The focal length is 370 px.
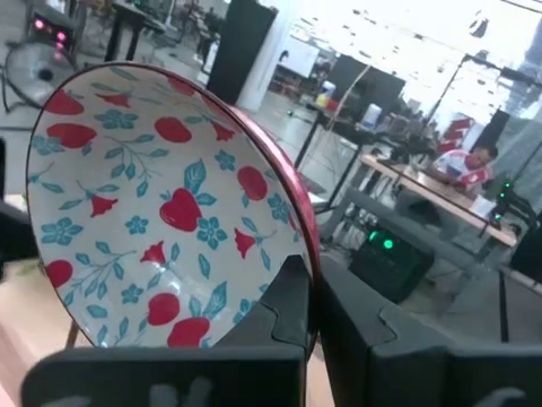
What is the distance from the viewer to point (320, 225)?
11.325 ft

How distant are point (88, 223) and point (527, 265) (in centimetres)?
539.5

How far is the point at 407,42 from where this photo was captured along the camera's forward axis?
3.792 m

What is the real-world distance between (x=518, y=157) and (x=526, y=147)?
0.115 m

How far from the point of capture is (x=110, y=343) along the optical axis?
153 mm

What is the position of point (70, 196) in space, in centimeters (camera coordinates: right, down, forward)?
(-8.6, -0.3, 15.8)

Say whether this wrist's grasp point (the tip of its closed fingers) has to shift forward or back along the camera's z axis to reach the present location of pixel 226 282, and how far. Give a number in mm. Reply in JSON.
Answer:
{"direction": "forward", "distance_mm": 45}

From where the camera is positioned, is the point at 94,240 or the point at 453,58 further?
the point at 453,58

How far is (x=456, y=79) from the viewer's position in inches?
140.22

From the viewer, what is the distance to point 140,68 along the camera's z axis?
115mm

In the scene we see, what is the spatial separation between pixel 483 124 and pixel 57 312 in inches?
154.76

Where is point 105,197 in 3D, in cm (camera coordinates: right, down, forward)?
(-7.3, -0.3, 16.2)

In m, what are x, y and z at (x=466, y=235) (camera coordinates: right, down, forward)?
(1.567, 0.258, 2.895)

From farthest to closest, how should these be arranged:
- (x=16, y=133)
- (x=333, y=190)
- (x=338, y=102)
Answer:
(x=333, y=190) → (x=338, y=102) → (x=16, y=133)

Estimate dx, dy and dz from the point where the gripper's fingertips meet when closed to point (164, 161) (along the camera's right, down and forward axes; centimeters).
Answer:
(-5.7, -3.7, 4.5)

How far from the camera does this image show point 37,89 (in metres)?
3.157

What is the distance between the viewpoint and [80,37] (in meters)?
4.292

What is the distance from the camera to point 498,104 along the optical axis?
3477mm

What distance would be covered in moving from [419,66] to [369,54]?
1.835 ft

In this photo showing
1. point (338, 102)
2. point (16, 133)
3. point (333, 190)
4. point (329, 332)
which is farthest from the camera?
point (333, 190)

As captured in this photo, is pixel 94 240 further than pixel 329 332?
Yes

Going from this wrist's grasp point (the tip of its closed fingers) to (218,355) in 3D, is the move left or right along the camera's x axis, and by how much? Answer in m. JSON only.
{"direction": "left", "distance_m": 0.017}

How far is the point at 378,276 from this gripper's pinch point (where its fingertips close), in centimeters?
290.3

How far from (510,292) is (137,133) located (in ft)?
16.209

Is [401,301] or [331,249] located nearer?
[401,301]

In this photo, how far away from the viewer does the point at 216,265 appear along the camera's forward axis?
157 mm

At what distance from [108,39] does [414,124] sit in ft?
12.156
